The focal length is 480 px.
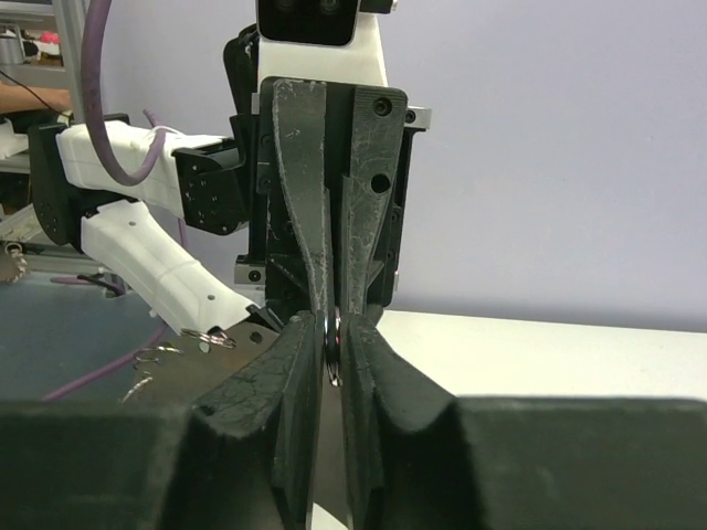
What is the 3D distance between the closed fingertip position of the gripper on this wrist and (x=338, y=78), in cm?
11.0

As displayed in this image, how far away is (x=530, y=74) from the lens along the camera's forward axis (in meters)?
0.582

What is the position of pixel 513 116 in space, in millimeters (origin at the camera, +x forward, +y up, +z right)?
(607, 187, 201)

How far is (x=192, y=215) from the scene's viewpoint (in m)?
0.349

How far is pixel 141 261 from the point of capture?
0.448 metres

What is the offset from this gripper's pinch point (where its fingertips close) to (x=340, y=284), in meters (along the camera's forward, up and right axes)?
(0.020, 0.011, 0.002)

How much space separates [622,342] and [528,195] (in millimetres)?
263

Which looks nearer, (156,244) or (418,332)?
(156,244)

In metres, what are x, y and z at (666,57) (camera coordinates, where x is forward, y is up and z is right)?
(0.571, 0.246, 0.371)

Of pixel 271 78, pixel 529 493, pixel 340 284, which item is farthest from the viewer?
pixel 271 78

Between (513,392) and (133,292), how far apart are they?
0.555 meters

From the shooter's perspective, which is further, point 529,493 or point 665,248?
point 665,248

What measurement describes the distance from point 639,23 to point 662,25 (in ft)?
0.089

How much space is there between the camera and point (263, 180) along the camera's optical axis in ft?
0.677

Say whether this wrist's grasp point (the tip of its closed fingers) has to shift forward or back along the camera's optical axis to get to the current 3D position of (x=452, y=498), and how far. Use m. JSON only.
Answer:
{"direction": "back", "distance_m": 0.113}

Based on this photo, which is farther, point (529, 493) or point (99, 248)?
point (99, 248)

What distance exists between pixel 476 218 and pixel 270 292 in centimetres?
51.2

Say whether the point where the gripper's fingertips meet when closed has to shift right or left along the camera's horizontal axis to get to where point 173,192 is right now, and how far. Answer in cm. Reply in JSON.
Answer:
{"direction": "left", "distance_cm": 13.0}

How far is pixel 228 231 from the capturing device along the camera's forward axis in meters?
0.332

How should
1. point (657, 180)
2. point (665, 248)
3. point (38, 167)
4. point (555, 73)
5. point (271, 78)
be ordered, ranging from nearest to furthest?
point (271, 78)
point (38, 167)
point (555, 73)
point (657, 180)
point (665, 248)

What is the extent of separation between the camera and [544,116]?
0.606 m

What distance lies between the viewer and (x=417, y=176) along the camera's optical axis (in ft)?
2.129

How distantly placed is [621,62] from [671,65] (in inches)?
2.36

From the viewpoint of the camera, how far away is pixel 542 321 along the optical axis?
2.492ft

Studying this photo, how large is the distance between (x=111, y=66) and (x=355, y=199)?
54.5cm

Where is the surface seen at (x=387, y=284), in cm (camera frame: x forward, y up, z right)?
(23.1, -0.9, 1.6)

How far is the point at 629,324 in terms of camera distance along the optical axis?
76.3cm
